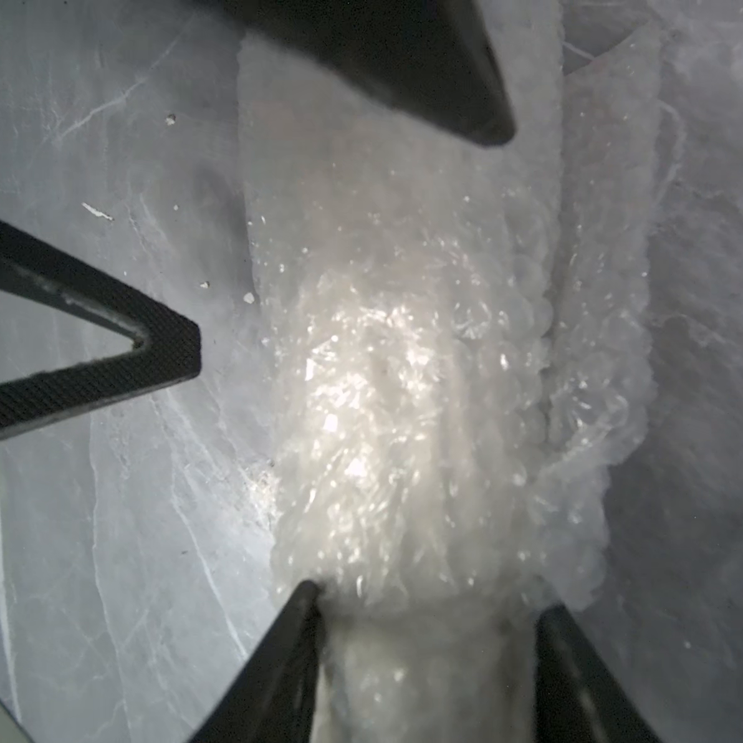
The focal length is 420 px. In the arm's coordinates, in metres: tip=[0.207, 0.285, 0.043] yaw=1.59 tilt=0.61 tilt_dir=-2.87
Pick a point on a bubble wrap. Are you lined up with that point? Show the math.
Bubble wrap: at (363, 388)
Where the gripper would land, going straight down: (433, 552)
Offset right in the picture: about -0.008 m
Offset up in the picture: about 0.044 m
Picture right, in the arm's axes = (cos(yaw), sin(yaw)) = (cos(1.59), sin(1.59)) = (-0.019, 1.000)
Picture up, in the arm's axes = (-sin(yaw), cos(yaw)) = (-1.000, -0.019)
Move = offset right * picture right + offset up * picture up = -0.008 * (-0.019, 1.000) + 0.044 * (-1.000, -0.019) = (-0.044, -0.009) m
Target = tip + move = (0.207, 0.285) + (-0.044, -0.009) = (0.163, 0.276) m
Length of the move = sqrt((-0.044)^2 + (-0.009)^2) = 0.045 m
Lined up (within 0.02 m)? 0.045 >= 0.02, so no
